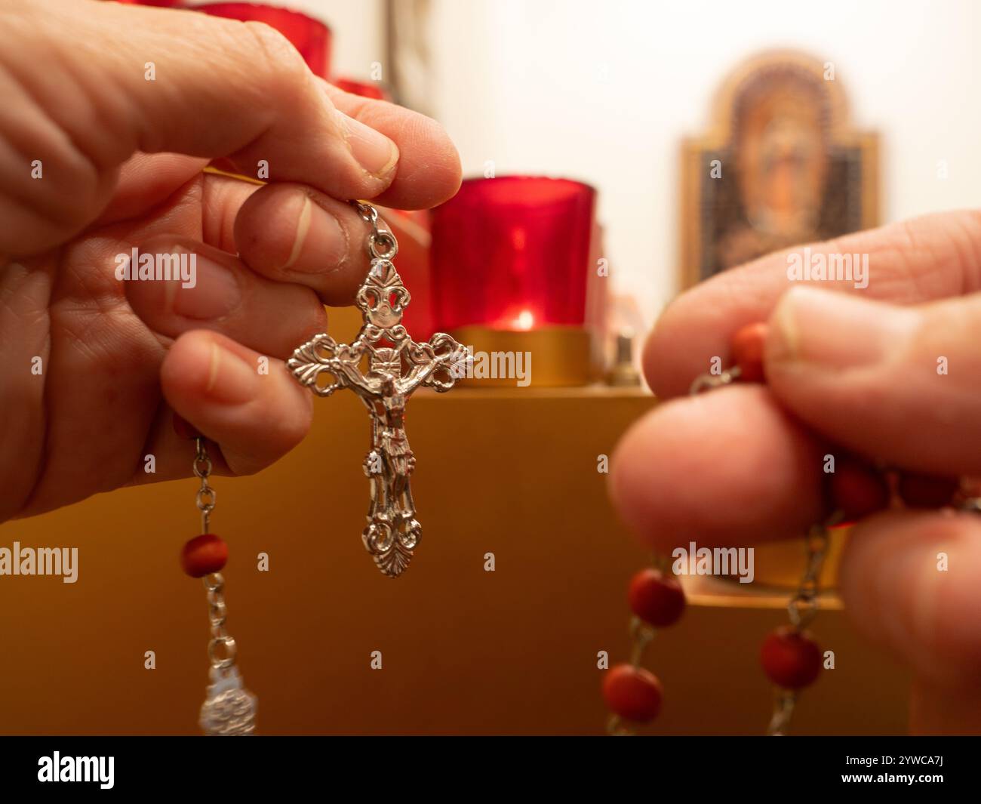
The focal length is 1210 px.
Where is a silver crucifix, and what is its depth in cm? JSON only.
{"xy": [383, 392], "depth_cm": 17.1}
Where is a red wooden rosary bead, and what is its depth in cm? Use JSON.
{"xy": [631, 693], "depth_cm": 16.2}
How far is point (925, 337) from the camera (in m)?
0.125
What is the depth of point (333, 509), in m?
0.214
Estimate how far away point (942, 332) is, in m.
0.124
